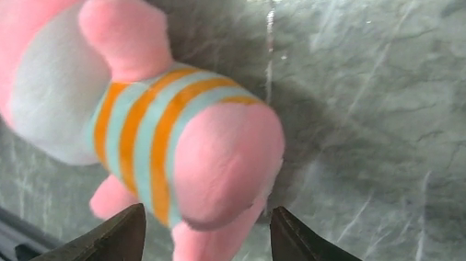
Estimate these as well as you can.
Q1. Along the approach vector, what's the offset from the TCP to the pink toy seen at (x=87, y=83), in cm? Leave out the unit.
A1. 5.2

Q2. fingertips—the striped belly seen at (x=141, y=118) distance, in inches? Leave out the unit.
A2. 1.9

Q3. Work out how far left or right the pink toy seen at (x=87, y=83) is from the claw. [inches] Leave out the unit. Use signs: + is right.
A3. -2.1

